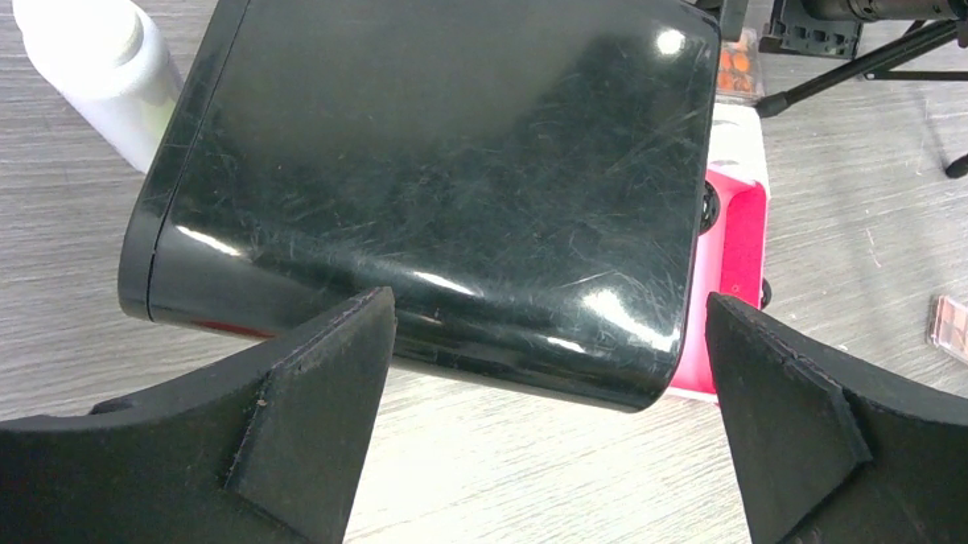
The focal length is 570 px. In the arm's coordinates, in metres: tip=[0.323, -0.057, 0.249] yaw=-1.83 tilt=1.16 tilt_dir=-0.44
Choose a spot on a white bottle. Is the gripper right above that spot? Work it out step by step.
White bottle: pixel (97, 48)
Spot straight below the gripper: (496, 315)
Gap right in the picture ≈ -0.140 m
Gap up in the picture ≈ 0.096 m
Picture right, in the arm's axes = (cos(yaw), sin(yaw)) = (cos(-1.83), sin(-1.83)) = (-0.256, -0.967)
Picture up, in the arm's axes = (-sin(yaw), cos(yaw)) = (0.967, -0.256)
Move = gap right · picture right + gap up · picture up = -0.140 · (-0.256, -0.967) + 0.096 · (0.967, -0.256) = (0.129, 0.111) m
Target = tip + move = (0.323, -0.057) + (0.129, 0.111) = (0.452, 0.054) m
Length of the move = √(0.129² + 0.111²) = 0.170 m
Lined up (within 0.02 m)? 0.170 ≥ 0.02, so no
